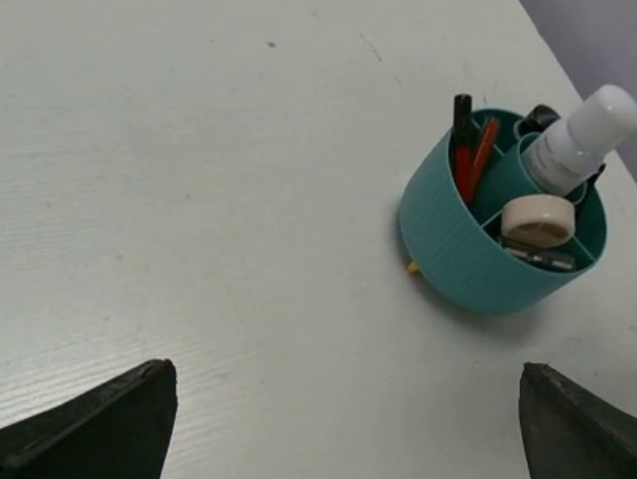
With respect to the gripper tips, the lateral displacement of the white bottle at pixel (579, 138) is 5.5 in to the right.
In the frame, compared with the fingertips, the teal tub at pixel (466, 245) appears higher.
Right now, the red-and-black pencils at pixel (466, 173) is 12.8 in from the gripper tips.
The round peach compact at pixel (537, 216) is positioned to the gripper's right.
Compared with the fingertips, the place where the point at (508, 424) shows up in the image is lower.
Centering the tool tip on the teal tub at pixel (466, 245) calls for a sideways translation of 2.9 in to the right.
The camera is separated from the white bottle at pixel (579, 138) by 15.7 in.
